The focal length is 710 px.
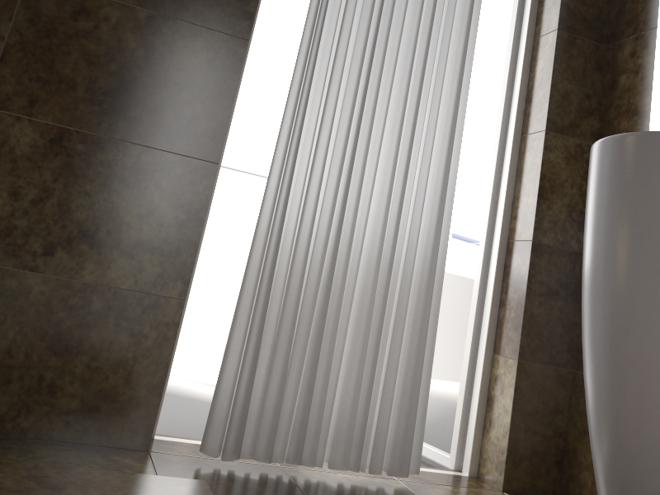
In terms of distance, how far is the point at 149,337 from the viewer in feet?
6.14

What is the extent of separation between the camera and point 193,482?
1.22m

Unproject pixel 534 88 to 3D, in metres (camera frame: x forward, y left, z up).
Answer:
(2.36, -0.70, 0.53)

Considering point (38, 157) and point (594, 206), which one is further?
point (38, 157)

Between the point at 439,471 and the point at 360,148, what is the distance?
1008mm

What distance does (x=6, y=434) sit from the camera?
1774 mm

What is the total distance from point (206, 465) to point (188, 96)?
91 centimetres

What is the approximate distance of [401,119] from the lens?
2033 millimetres

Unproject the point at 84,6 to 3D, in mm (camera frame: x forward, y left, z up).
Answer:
(1796, 642, 621)

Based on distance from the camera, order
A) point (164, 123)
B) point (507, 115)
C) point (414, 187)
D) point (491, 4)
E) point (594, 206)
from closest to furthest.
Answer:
point (594, 206)
point (164, 123)
point (414, 187)
point (507, 115)
point (491, 4)

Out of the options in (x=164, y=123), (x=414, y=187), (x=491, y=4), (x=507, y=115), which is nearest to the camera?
(x=164, y=123)

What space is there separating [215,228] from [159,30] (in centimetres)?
259

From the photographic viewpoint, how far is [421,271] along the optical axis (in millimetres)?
2055

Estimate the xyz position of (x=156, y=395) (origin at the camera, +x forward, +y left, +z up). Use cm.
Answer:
(188, 42, -35)

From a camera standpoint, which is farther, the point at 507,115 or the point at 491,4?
the point at 491,4

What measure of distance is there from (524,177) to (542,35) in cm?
51

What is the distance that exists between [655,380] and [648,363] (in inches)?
1.3

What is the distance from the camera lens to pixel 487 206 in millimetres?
2424

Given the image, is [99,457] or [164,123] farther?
[164,123]

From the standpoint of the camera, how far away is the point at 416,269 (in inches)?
82.3

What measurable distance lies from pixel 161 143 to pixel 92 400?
63cm

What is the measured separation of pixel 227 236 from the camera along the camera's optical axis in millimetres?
4421

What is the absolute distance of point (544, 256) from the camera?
7.39 ft
